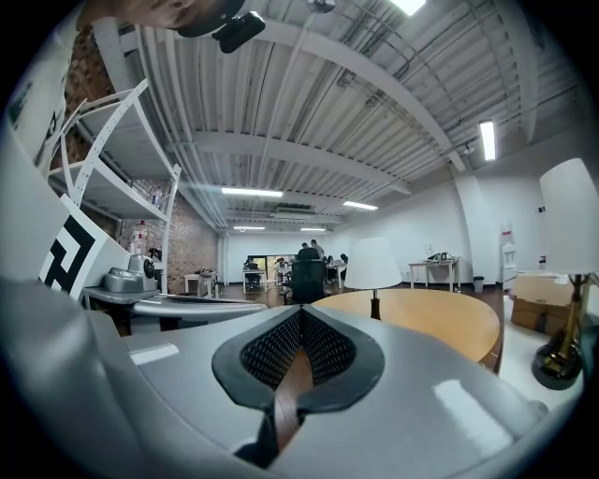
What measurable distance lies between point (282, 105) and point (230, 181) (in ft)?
7.695

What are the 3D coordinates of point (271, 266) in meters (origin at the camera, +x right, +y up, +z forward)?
(-1.137, -1.224, 5.282)

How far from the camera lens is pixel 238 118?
1.562 metres

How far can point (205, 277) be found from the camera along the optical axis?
2.534 metres

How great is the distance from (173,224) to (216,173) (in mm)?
1452

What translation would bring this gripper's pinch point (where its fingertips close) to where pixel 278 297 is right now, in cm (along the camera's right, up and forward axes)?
(-65.6, -175.4, 372.7)

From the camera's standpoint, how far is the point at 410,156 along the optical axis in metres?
2.382

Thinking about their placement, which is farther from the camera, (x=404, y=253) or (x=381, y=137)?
(x=404, y=253)

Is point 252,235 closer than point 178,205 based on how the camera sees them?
No

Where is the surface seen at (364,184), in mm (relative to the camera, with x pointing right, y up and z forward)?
(1802, 1421, 3714)

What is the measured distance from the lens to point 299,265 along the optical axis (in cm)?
201.5

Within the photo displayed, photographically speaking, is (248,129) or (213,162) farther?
(213,162)

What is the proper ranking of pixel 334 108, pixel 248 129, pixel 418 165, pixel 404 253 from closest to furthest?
pixel 334 108, pixel 248 129, pixel 418 165, pixel 404 253

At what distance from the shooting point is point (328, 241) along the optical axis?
5.910 meters

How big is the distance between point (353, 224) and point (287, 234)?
8.862 feet

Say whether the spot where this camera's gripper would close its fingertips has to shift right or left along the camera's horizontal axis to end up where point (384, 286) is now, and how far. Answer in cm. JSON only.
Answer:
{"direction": "right", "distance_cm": 26.8}

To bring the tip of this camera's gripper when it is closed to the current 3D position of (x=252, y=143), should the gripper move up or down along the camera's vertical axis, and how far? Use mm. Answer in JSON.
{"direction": "up", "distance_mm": 1478}

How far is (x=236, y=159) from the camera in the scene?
243.2 centimetres

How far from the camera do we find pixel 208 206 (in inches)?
134.67

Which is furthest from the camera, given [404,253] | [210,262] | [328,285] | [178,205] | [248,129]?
[328,285]

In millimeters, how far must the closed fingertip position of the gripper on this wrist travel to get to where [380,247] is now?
439

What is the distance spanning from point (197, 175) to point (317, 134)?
7.829 feet

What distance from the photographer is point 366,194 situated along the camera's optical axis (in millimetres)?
4291

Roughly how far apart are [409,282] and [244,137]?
5250 mm

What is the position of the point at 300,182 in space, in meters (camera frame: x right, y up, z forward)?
(-0.015, 1.346, 3.552)

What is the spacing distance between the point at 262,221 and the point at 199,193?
2.655m

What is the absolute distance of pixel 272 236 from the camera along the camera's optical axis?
17.548ft
